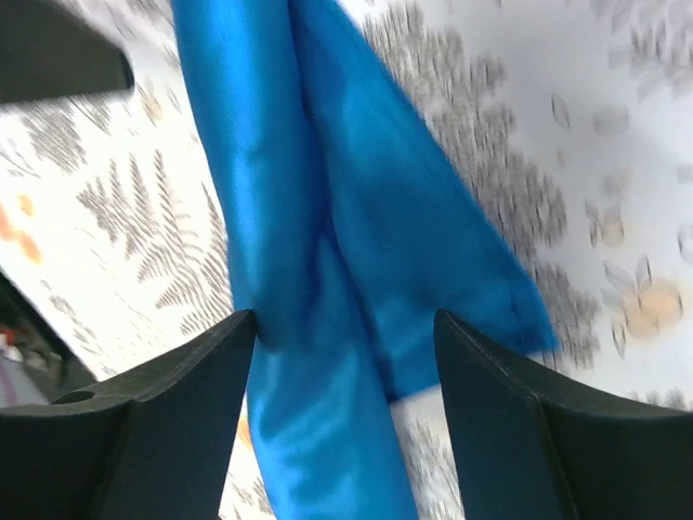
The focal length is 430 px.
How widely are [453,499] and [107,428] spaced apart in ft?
0.568

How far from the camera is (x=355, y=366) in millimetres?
160

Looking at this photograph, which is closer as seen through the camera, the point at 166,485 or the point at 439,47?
the point at 166,485

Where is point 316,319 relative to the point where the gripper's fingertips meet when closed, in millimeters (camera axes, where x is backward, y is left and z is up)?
(-4, 9, 0)

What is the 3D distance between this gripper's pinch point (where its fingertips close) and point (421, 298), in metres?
0.029

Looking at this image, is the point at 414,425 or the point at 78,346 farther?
the point at 78,346

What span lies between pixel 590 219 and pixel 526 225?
1.7cm

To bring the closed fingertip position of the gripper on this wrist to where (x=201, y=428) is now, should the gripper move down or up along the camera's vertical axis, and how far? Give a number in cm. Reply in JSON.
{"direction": "down", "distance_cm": 1.9}

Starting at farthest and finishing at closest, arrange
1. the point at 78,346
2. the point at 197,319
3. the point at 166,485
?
the point at 78,346 → the point at 197,319 → the point at 166,485

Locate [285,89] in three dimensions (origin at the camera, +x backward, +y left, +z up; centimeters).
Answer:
(-13.0, 1.9, 5.4)

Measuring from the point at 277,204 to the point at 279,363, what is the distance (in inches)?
2.32

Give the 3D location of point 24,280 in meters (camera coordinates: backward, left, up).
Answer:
(-0.331, 0.254, -0.012)

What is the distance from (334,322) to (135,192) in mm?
134

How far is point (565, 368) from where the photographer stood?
0.457 feet

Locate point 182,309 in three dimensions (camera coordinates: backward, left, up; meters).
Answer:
(-0.236, 0.092, -0.025)

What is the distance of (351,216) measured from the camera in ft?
0.485

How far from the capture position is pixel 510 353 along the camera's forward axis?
0.102 meters

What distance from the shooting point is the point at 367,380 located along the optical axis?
0.533 feet

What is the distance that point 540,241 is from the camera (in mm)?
128

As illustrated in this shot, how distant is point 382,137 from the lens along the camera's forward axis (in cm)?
13.4

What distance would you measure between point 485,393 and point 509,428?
14mm

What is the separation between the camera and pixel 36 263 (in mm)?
310

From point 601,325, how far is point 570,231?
3.1 cm

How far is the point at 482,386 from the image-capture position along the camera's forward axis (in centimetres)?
9.8

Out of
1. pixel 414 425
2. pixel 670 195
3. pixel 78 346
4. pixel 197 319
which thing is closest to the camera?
pixel 670 195

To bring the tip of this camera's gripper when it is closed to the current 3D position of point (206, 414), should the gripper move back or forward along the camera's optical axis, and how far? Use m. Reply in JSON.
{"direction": "back", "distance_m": 0.047}

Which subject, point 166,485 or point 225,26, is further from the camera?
point 225,26
